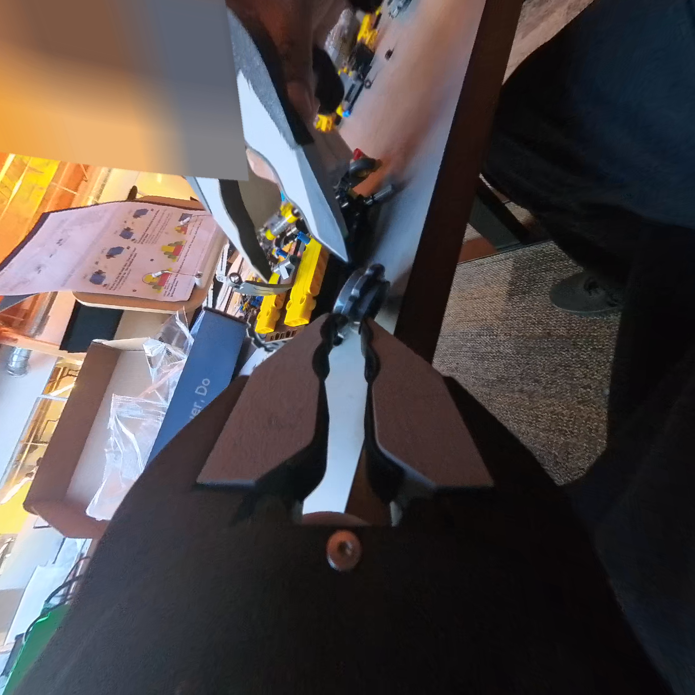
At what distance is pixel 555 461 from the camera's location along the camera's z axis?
64.1cm

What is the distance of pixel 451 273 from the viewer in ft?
0.546

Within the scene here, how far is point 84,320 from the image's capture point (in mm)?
1413

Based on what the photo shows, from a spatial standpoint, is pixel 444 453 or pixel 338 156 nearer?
pixel 444 453

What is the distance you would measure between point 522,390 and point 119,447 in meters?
0.822

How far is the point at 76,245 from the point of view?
61.5 cm

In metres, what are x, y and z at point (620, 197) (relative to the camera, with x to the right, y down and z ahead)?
(0.236, -0.130, 0.253)

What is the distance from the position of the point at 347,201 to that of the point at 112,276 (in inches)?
23.03

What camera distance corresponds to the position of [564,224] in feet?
1.283

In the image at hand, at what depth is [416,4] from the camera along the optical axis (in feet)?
0.930

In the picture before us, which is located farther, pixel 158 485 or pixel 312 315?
pixel 312 315

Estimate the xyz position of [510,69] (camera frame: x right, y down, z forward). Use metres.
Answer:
(0.629, -1.074, 1.125)

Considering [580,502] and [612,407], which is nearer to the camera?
[580,502]

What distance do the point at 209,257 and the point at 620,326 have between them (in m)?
0.657

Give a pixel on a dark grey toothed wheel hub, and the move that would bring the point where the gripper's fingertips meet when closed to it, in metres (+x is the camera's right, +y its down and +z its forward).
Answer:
(361, 293), offset (0.007, -0.010, -0.015)

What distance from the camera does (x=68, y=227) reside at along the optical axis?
661 millimetres

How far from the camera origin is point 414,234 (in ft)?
0.527

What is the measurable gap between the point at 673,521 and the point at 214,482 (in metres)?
0.179
